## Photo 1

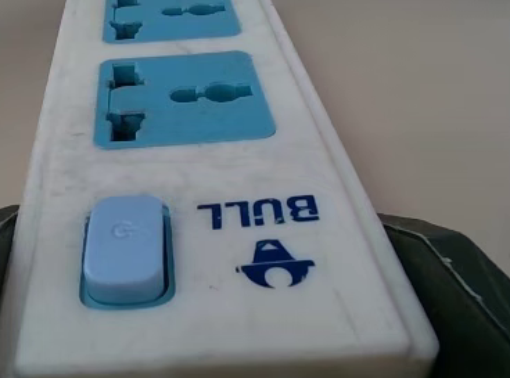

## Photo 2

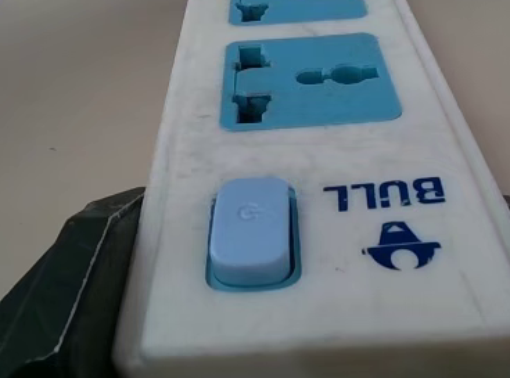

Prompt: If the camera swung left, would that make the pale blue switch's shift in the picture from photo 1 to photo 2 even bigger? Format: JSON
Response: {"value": "yes"}

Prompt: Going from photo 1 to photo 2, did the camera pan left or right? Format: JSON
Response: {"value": "left"}

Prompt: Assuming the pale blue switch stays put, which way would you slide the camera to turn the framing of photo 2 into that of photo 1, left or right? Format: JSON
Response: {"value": "right"}

